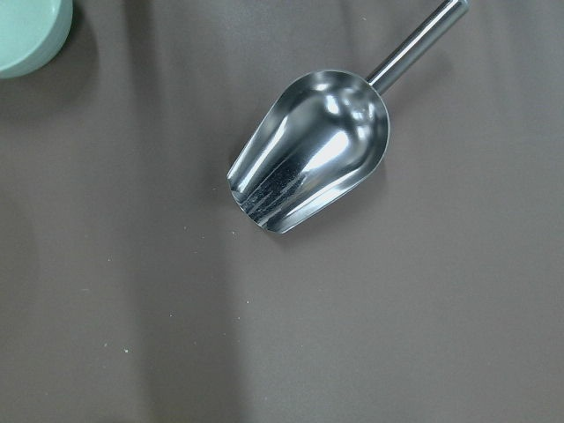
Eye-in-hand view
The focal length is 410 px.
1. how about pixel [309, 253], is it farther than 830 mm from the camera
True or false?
false
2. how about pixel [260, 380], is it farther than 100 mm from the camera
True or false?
true
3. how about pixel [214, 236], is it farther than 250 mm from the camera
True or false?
true
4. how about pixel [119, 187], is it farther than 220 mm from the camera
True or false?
true
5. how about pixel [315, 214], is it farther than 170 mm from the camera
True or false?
true
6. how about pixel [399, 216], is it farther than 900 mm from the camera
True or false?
false
